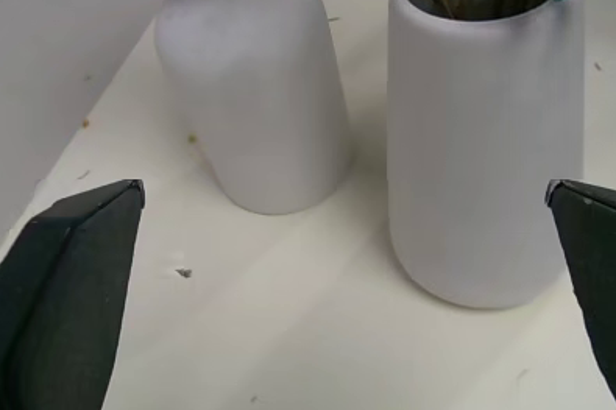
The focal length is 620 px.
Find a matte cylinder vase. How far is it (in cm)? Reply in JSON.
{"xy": [244, 36], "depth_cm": 23.1}
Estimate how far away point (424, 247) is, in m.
0.228
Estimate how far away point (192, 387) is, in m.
0.249
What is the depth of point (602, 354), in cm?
8.9
